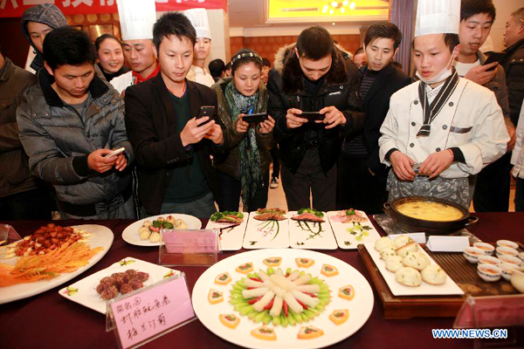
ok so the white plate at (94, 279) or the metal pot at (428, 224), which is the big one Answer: the white plate
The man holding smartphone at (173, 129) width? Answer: 43 centimetres
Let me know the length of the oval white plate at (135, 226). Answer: 30 centimetres
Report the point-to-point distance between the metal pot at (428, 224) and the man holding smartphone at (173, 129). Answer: 117 centimetres
